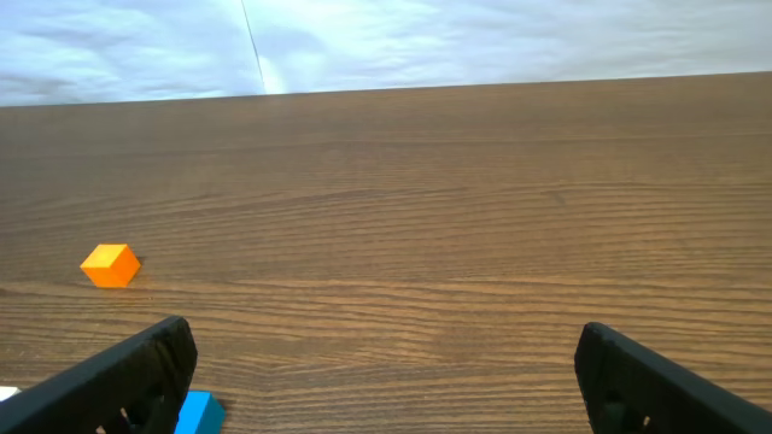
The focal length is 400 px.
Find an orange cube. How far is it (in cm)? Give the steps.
Position in the image: (111, 264)
Edge pixels: (95, 284), (128, 246)
Span in pixels = √((128 − 95)² + (284 − 246)²) = 50 px
Real span ≈ 4.1 cm
Depth = focal length × real span ÷ span in pixels = 400 × 4.1 ÷ 50 = 32.8 cm
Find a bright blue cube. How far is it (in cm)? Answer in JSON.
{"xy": [202, 414], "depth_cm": 21.7}
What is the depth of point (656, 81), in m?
0.567
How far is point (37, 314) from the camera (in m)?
0.316
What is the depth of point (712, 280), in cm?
29.4
